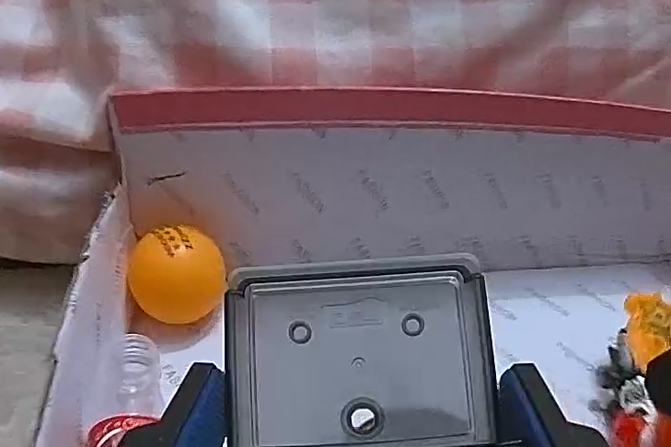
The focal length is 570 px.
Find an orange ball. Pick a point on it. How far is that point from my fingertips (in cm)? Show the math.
Where the fingertips would meet: at (360, 374), depth ≈ 13.1 cm
Orange ball: at (177, 268), depth ≈ 20.3 cm
Forward = object depth − fingertip depth = 20.3 − 13.1 = 7.2 cm
Right of the fingertips ≈ -6.8 cm
Down from the fingertips ≈ -2.0 cm
Distance = √(forward² + right² + down²) = √(7.2² + (-6.8)² + (-2.0)²) = 10.1 cm
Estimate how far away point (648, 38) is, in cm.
24.1
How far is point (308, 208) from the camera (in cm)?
22.9
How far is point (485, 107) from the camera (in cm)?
21.1
